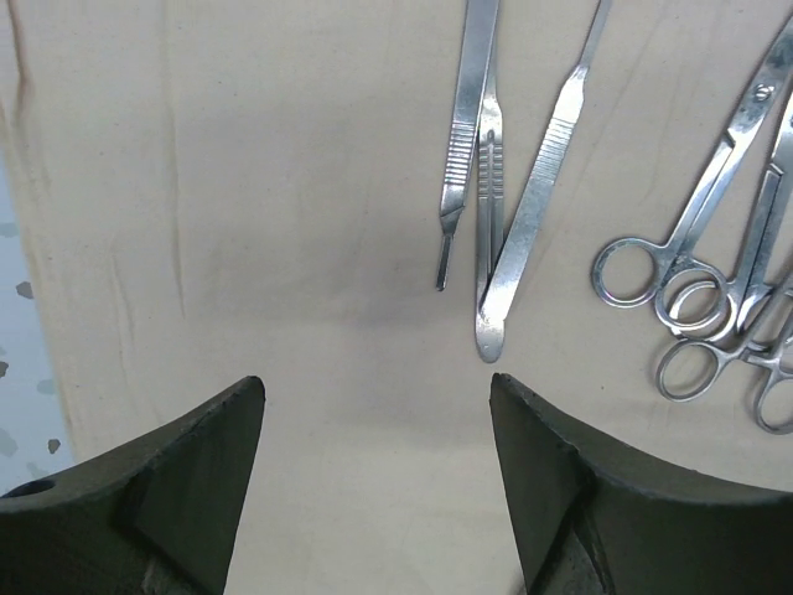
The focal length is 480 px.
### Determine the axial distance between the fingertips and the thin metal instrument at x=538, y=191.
about 0.075 metres

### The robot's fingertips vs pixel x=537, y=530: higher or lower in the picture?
higher

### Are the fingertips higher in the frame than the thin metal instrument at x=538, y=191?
no

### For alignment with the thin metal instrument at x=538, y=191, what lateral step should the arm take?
right 0.060 metres

